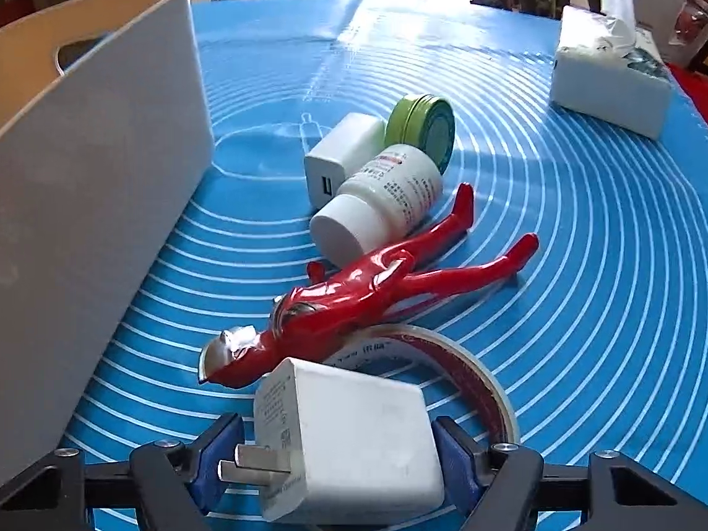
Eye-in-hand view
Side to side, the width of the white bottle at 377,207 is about 3.5 cm.
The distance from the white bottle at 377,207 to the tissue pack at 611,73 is 22.1 cm.
